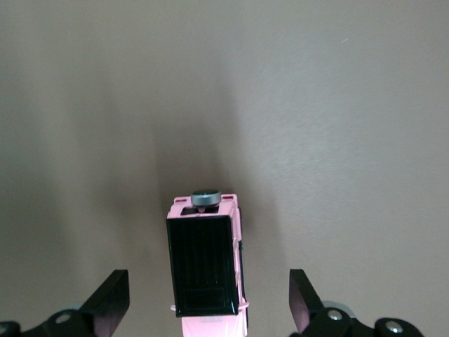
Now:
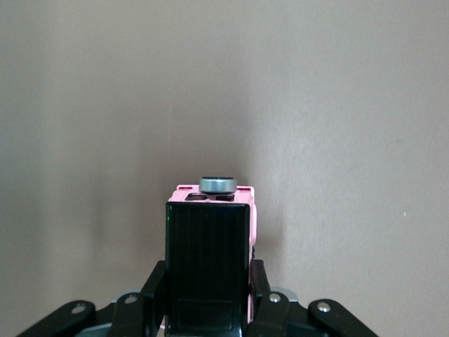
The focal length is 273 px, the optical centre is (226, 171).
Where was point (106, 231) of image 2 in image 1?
[98, 120]
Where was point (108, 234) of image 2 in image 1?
[100, 123]
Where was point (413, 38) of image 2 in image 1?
out of view
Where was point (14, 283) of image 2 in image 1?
[37, 182]
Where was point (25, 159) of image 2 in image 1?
[15, 77]
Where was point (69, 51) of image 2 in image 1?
out of view
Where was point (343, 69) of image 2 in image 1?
out of view
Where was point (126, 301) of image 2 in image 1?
on the gripper
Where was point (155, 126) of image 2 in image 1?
[115, 19]
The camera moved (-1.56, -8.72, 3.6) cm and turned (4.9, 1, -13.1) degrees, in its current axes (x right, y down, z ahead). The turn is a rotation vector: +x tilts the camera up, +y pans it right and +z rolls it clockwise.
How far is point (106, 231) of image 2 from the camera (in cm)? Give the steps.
Same point in image 1: (98, 120)
Lens distortion: small
Without the rotation = (98, 120) rotated by (-4.9, -1, 13.1) degrees = (107, 116)
Shift in y = 116 − 231 = -115 px
Pixels from centre = 116 − 171 = -55 px
Depth = (focal length × move down − pixels from centre × move ahead) / shift = (273 × (-8.72) − (-55) × 3.6) / (-115) = (-2380.56 − (-198)) / (-115) = -2182.56 / (-115) = 19.0 cm
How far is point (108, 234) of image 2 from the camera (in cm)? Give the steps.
Same point in image 1: (100, 123)
Lens distortion: small
Without the rotation = (100, 123) rotated by (-4.9, -1, 13.1) degrees = (108, 119)
Shift in y = 119 − 234 = -115 px
Pixels from centre = 119 − 171 = -52 px
Depth = (focal length × move down − pixels from centre × move ahead) / shift = (273 × (-8.72) − (-52) × 3.6) / (-115) = (-2380.56 − (-187.2)) / (-115) = -2193.36 / (-115) = 19.1 cm
